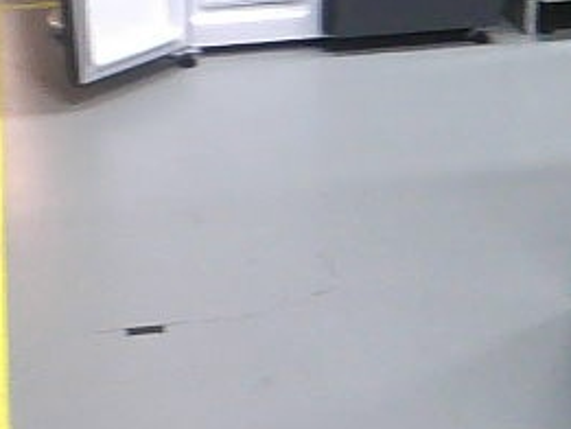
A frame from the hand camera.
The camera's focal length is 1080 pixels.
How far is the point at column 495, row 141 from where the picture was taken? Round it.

8 feet

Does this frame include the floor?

yep

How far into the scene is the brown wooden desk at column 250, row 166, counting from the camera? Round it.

This image doesn't seem to have a brown wooden desk in it.

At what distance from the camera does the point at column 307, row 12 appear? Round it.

9 feet

